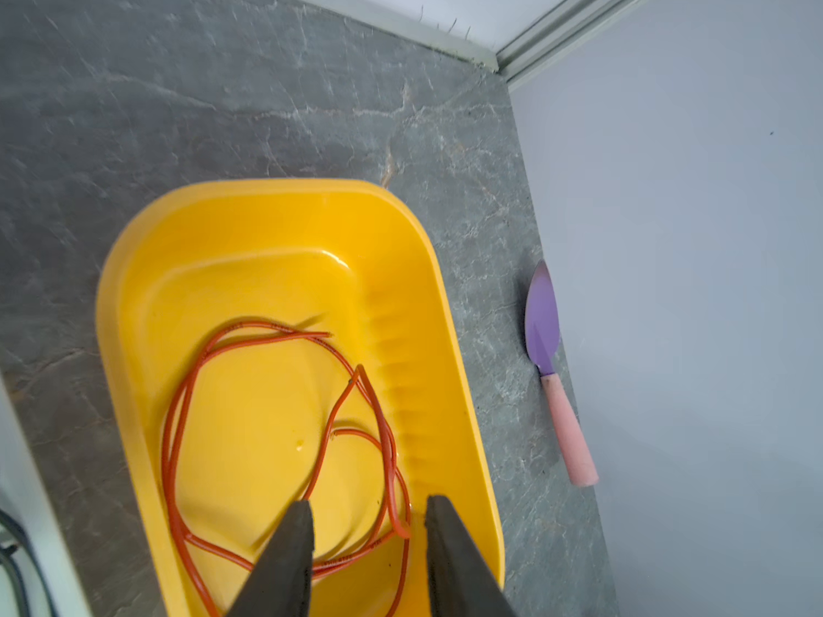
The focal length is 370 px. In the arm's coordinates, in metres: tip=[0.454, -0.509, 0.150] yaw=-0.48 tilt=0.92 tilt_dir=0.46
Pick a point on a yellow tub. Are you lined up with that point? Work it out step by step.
Yellow tub: pixel (399, 352)
Going straight down, the gripper lands at: (215, 467)
Offset right in the picture ≈ 0.101 m
Offset up in the picture ≈ 0.058 m
Picture right, in the arm's axes = (cos(yaw), sin(yaw)) = (cos(-0.48), sin(-0.48)) = (0.887, -0.462)
Picture up, in the arm's axes = (-sin(yaw), cos(yaw)) = (0.462, 0.887)
Move = offset right × picture right + offset up × picture up = 0.101 × (0.887, -0.462) + 0.058 × (0.462, 0.887) = (0.116, 0.005) m
Target = tip + move = (0.454, -0.509) + (0.116, 0.005) = (0.570, -0.504) m
Length of the move = √(0.116² + 0.005²) = 0.116 m
Lined up (within 0.02 m)? 0.116 ≥ 0.02, so no
